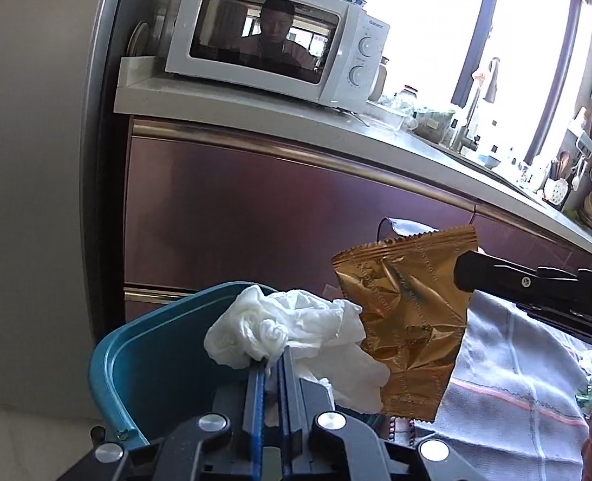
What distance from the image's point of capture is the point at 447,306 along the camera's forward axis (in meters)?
0.162

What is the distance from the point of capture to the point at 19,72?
269mm

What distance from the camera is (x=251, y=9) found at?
1.835 feet

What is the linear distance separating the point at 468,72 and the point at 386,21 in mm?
453

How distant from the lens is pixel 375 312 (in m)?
0.177

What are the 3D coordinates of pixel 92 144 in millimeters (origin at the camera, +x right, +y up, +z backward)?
(-287, 145, -400)

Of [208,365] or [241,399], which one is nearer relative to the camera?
[241,399]

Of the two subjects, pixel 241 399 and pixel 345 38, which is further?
pixel 345 38

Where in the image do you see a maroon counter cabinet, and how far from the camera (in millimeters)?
(292, 226), 609 millimeters

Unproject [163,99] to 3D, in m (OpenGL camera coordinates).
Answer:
(-0.188, 0.211, -0.432)

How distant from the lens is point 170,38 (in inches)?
22.76

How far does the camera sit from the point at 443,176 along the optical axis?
0.630 m

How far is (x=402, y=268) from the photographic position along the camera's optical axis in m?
0.177

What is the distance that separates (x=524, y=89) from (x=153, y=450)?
2.026 m

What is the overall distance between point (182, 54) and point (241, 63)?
123 mm

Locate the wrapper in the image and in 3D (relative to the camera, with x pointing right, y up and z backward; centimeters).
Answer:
(411,329), at (6.2, -4.6, -16.6)

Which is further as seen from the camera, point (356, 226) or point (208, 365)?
point (356, 226)

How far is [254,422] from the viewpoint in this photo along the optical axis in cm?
7.7

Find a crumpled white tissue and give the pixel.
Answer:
(286, 329)

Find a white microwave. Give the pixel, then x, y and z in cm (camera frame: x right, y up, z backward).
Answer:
[281,50], at (-2.2, 40.1, -61.8)

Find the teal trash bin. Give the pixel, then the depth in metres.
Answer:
[151, 372], 0.266 metres

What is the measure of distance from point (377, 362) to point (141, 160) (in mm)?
467
